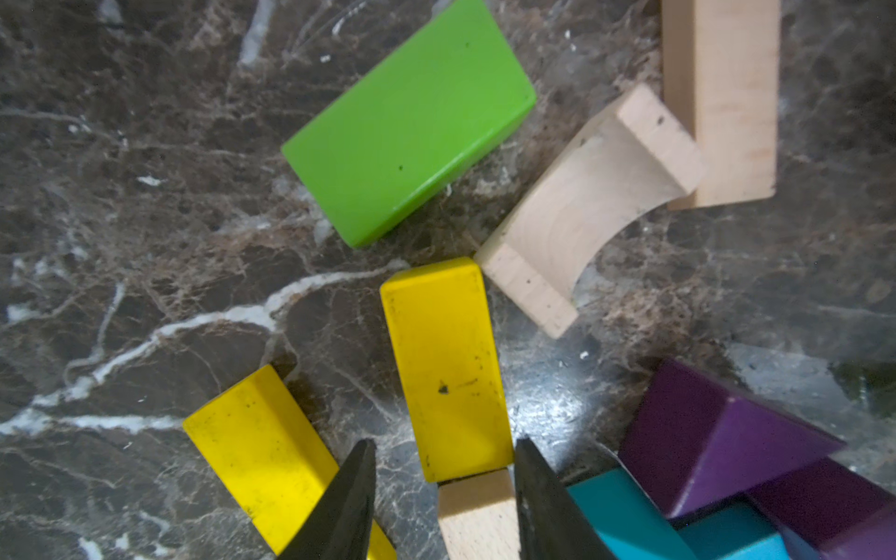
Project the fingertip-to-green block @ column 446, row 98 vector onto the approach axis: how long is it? 26 mm
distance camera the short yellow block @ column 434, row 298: 86 mm
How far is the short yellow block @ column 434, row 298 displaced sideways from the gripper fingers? left: 3 mm
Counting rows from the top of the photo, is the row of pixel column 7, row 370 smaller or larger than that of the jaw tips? smaller
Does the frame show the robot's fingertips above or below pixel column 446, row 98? below
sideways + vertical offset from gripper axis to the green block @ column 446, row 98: right: 0 mm / up: 90 mm
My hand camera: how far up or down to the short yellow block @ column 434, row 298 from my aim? up: 45 mm
